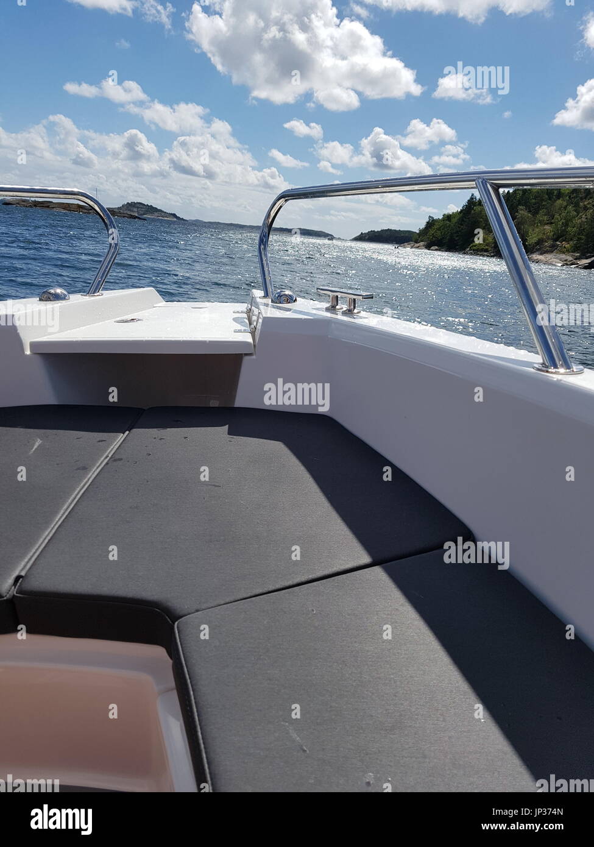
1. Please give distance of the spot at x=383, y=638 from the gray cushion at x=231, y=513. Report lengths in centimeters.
39.2 cm
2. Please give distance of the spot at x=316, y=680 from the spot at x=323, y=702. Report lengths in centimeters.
3.4 cm
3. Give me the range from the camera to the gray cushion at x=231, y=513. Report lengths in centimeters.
122.0 cm
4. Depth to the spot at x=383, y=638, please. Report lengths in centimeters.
94.7 cm
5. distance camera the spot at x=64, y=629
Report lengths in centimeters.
99.0 cm
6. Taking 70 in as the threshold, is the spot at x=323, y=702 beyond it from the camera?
no
